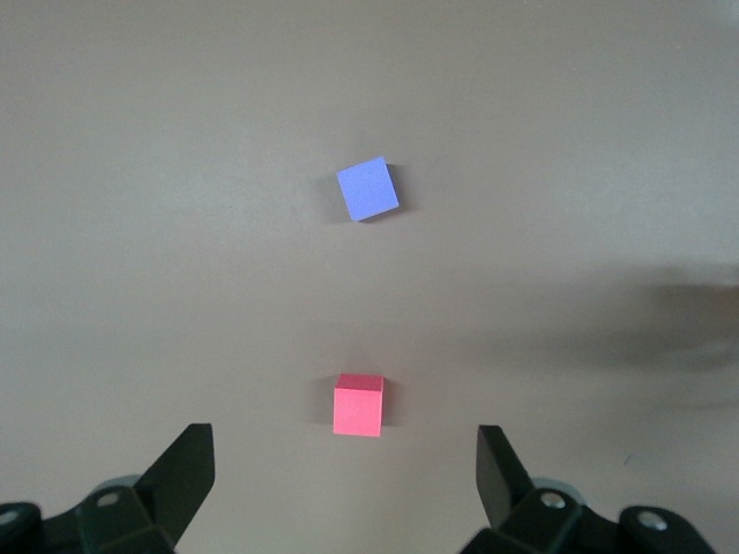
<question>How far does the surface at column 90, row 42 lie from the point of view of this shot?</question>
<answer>0.590 meters</answer>
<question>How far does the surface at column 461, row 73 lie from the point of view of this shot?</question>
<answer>0.572 meters</answer>
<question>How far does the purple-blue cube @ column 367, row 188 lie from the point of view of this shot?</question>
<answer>0.539 meters</answer>
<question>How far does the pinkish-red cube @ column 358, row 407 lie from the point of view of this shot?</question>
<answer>0.575 meters</answer>
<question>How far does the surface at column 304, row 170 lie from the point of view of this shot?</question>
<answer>0.597 meters</answer>
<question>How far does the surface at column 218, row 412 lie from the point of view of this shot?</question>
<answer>0.645 meters</answer>
